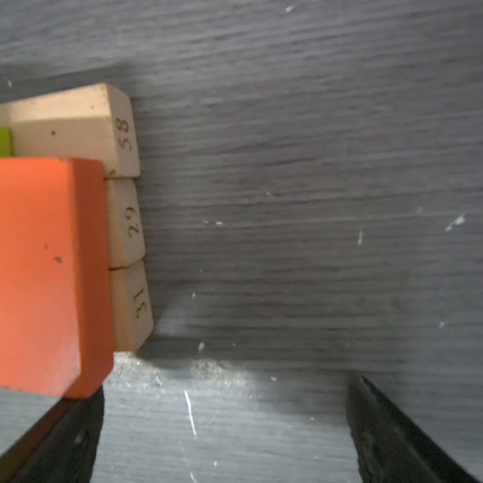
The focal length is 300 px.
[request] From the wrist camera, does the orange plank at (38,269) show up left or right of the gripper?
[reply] left
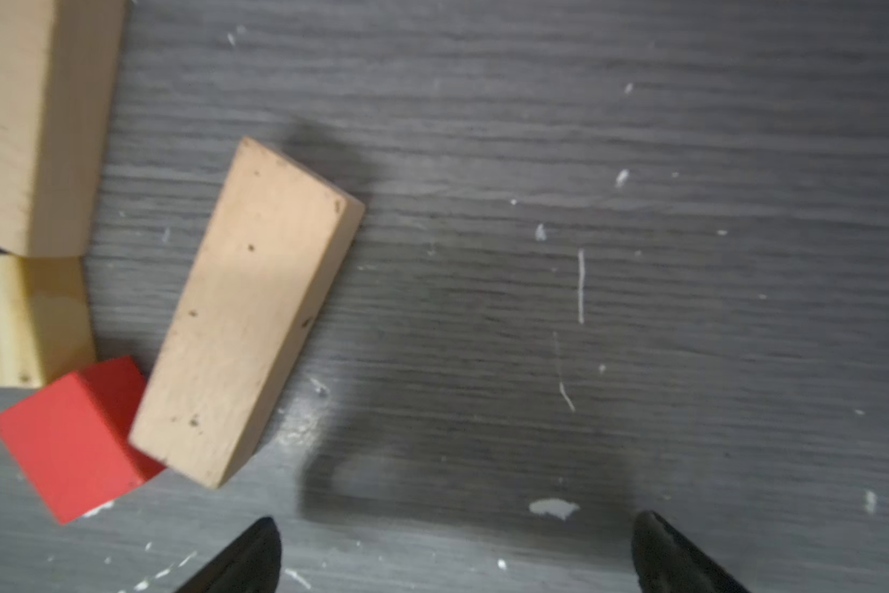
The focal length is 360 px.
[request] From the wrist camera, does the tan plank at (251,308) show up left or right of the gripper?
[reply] left
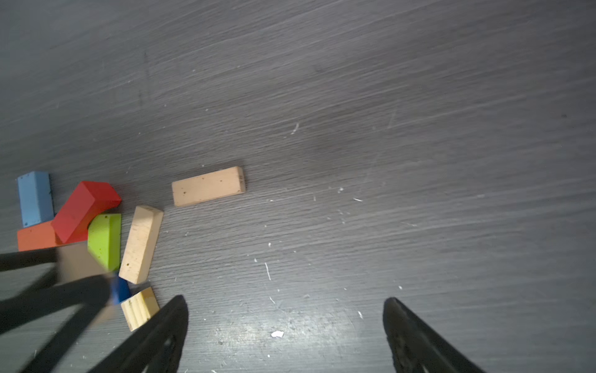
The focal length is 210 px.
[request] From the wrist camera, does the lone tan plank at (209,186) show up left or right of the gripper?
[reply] left
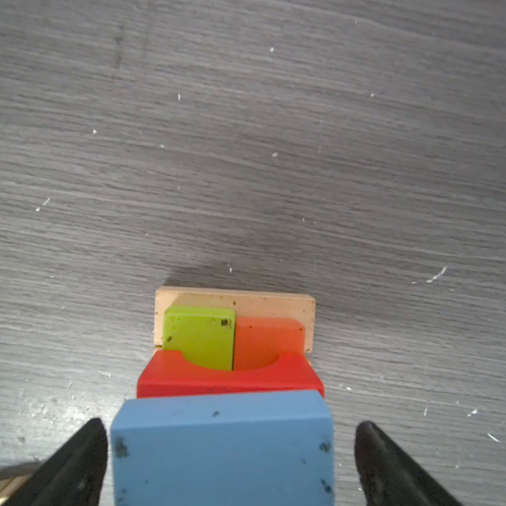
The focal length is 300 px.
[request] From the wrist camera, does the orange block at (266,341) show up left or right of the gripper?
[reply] right
